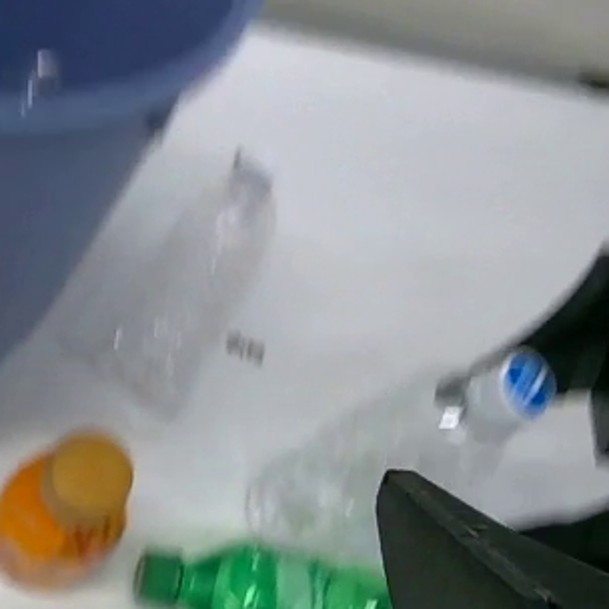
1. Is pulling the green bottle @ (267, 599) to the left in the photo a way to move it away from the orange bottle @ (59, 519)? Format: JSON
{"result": "no"}
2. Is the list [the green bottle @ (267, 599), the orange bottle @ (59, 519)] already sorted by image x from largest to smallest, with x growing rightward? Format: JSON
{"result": "yes"}
